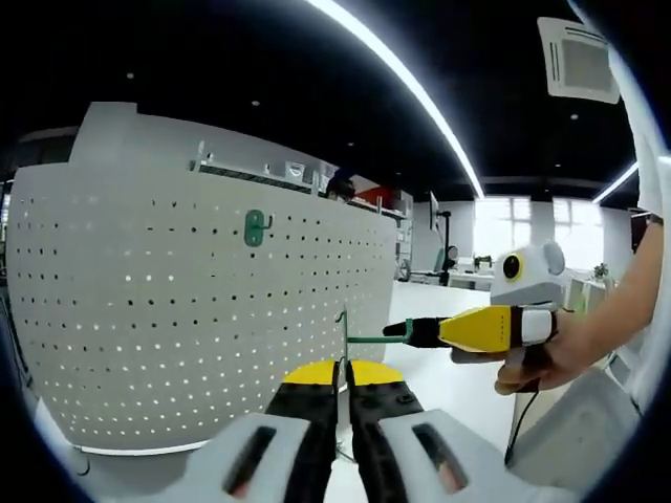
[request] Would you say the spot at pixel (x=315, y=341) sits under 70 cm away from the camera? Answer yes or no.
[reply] yes
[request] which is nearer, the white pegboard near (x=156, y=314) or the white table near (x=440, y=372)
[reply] the white pegboard
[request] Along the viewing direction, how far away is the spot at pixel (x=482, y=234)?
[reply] 463.0 cm
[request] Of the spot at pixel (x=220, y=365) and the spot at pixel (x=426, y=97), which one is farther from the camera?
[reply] the spot at pixel (x=426, y=97)
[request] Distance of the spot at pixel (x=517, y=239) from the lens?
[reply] 411.9 cm
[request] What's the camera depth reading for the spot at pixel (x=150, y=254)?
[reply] 16.6 cm
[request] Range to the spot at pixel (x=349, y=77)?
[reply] 173.1 cm
